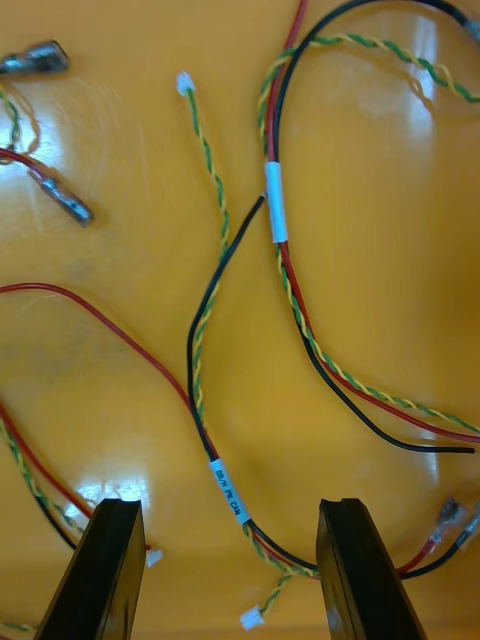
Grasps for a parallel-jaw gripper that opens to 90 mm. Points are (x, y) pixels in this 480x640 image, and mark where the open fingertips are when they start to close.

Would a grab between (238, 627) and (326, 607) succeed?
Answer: No

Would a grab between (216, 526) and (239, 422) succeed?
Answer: No

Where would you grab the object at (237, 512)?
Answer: [[196, 495], [264, 464]]

